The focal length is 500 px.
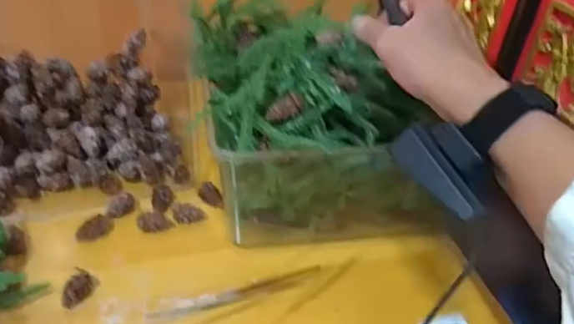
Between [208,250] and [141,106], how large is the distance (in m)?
0.209

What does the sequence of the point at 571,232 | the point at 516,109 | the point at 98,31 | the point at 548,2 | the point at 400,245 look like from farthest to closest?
1. the point at 98,31
2. the point at 400,245
3. the point at 548,2
4. the point at 516,109
5. the point at 571,232

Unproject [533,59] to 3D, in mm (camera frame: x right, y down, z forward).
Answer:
(238, -99, 486)

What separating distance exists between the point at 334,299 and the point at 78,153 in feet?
1.084

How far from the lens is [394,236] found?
550mm

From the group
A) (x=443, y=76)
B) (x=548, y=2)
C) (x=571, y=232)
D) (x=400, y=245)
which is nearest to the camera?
(x=571, y=232)

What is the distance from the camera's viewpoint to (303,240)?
1.832 feet

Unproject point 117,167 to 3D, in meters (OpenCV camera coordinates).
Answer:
(-0.200, 0.006, 0.592)

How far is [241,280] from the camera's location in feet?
1.659

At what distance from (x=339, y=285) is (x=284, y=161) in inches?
5.85

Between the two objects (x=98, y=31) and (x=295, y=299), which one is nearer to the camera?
(x=295, y=299)

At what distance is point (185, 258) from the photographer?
1.710ft

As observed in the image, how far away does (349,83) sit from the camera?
19.18 inches

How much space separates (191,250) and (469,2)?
420mm

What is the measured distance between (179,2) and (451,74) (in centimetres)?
70.1

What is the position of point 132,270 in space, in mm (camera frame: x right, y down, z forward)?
(-154, 108, 501)

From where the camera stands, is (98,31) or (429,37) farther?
(98,31)

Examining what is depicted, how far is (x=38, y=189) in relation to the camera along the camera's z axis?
1.862ft

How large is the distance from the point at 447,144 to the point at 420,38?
7.9cm

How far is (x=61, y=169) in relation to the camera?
1.849ft

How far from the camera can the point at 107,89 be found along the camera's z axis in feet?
2.054

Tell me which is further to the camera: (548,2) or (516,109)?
(548,2)

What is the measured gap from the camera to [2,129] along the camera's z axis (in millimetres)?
550
